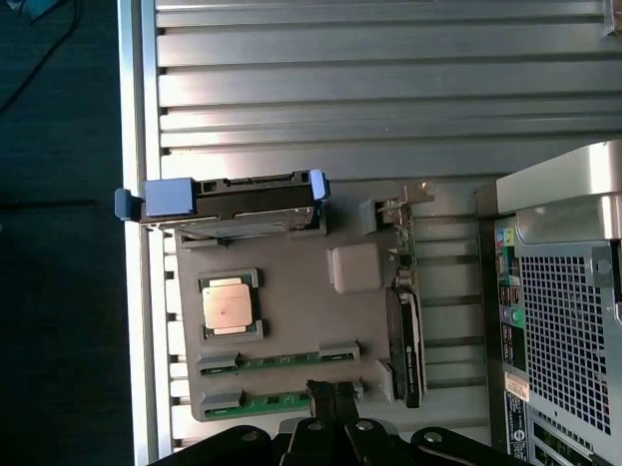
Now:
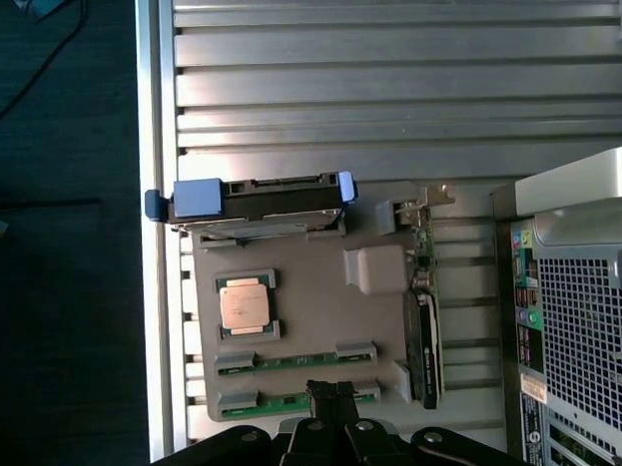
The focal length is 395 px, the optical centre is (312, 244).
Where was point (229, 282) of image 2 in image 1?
[211, 282]
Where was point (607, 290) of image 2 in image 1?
[584, 288]
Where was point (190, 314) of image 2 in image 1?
[174, 315]
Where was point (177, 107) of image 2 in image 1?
[160, 107]
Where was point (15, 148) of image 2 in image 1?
[9, 149]
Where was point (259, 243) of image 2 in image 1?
[242, 243]
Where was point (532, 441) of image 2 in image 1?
[517, 439]
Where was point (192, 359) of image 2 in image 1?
[176, 360]
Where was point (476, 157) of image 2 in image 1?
[460, 155]
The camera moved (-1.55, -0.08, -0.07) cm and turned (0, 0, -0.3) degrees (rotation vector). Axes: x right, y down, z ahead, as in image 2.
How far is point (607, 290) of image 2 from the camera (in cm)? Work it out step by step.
Match in image 1: (584, 288)
Lens distortion: small
Corrected for the turn = (584, 288) rotated by (0, 0, 0.3) degrees = (584, 289)
Parallax in x = 584 − 607 = -23 px
Pixels from centre = 584 − 312 = 272 px
Depth = (focal length × move right − pixels from centre × move ahead) ÷ parallax = (395 × (-1.55) − 272 × (-0.07)) ÷ (-23) = (-612.25 − (-19.04)) ÷ (-23) = -593.21 ÷ (-23) = 25.8 cm
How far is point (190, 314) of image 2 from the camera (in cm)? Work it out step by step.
Match in image 1: (174, 315)
Lens distortion: small
Corrected for the turn = (174, 315) rotated by (0, 0, 0.3) degrees = (174, 314)
Parallax in x = 174 − 190 = -16 px
Pixels from centre = 174 − 312 = -138 px
Depth = (focal length × move right − pixels from centre × move ahead) ÷ parallax = (395 × (-1.55) − (-138) × (-0.07)) ÷ (-16) = (-612.25 − 9.66) ÷ (-16) = -621.91 ÷ (-16) = 38.9 cm
